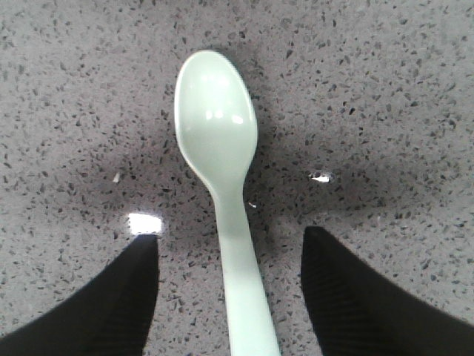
- How far must the end effector travel sideways and vertically to aim directly at the spoon @ (218, 140) in inches? No need to be exact.
- Approximately 0 inches left and 1 inch up.
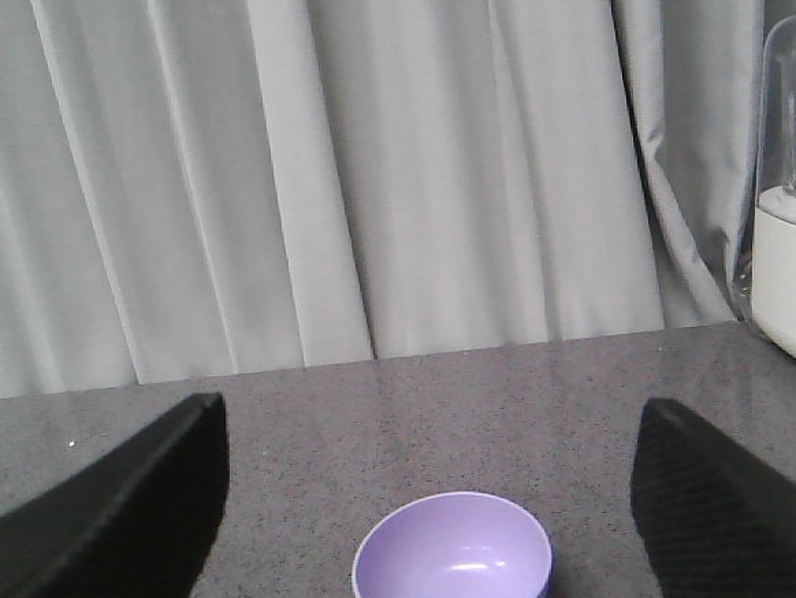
- How far must the end effector travel sideways and vertically to aim directly at the bowl @ (453, 563) in inches? No need to be exact.
- Approximately 1 inch right and 12 inches down.
